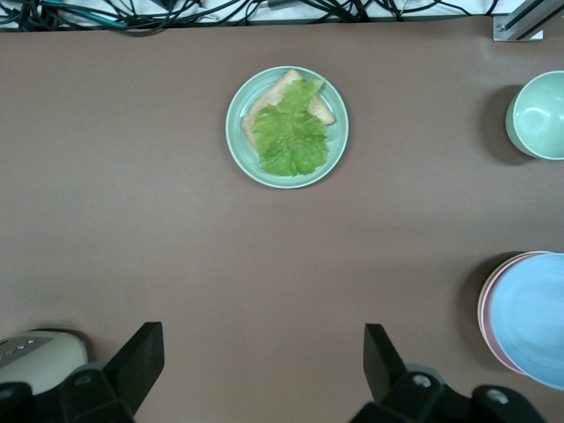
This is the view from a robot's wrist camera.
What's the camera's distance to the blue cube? No blue cube in view, so I can't say.
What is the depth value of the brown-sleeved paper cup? No brown-sleeved paper cup in view, so I can't say.
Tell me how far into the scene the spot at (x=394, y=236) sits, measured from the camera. Around 57.6 centimeters.
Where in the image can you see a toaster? (x=35, y=358)
